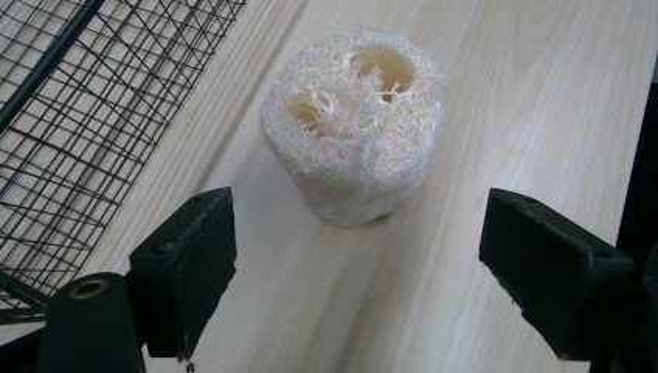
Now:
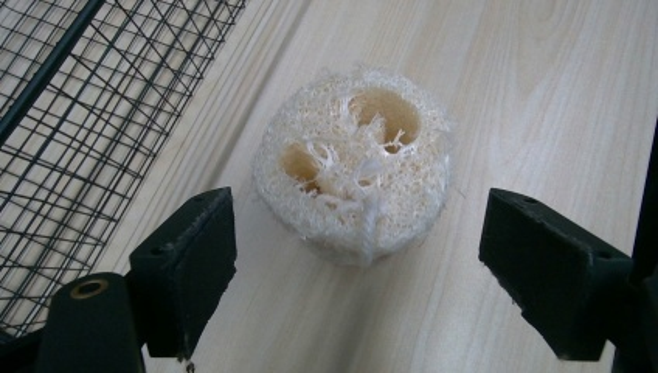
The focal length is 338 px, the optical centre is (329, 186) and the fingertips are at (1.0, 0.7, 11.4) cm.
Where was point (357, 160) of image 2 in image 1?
[356, 106]
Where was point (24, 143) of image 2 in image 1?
[32, 127]
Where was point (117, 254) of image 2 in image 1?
[116, 238]
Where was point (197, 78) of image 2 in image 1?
[199, 69]
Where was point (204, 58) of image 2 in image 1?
[204, 53]
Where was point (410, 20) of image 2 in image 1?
[412, 3]
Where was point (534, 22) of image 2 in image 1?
[531, 5]
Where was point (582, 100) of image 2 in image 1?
[576, 77]
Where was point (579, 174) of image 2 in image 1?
[571, 147]
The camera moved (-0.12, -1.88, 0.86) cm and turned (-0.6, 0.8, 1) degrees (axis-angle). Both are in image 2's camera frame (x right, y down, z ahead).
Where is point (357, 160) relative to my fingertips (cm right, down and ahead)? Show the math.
Same point in image 1: (356, 106)
Lens distortion: small
Without the rotation = (356, 106) rotated by (0.6, -0.8, -1) degrees = (350, 102)
Parallax in y = 102 - 160 = -58 px
Pixels from centre = 102 - 186 = -84 px
Depth = (focal length × move down - pixels from centre × move ahead) / parallax = (338 × (-1.88) - (-84) × 0.86) / (-58) = (-635.44 - (-72.24)) / (-58) = -563.2 / (-58) = 9.7 cm
Right of the camera = (x - centre x) × depth / focal length = (357 - 329) × 9.7 / 338 = 0.8 cm
Down from the camera = (y - centre y) × depth / focal length = (160 - 186) × 9.7 / 338 = -0.7 cm
Offset = (right, down, depth) - fingertips = (0.8, -0.7, 9.7) - (1.0, 0.7, 11.4) = (-0.2, -1.4, -1.7) cm
Would the fingertips close on that exact spot? no
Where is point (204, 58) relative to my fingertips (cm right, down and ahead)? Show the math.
Same point in image 1: (204, 53)
Lens distortion: small
Without the rotation = (204, 53) rotated by (0.6, -0.8, -1) degrees = (196, 50)
Parallax in x = 196 - 204 = -8 px, too small to triangulate
Depth ≈ 19.9 cm
Right of the camera = (x - centre x) × depth / focal length = (204 - 329) × 19.9 / 338 = -7.4 cm
Down from the camera = (y - centre y) × depth / focal length = (58 - 186) × 19.9 / 338 = -7.5 cm
Offset = (right, down, depth) - fingertips = (-7.4, -7.5, 19.9) - (1.0, 0.7, 11.4) = (-8.4, -8.2, 8.5) cm
Would the fingertips close on that exact spot? no
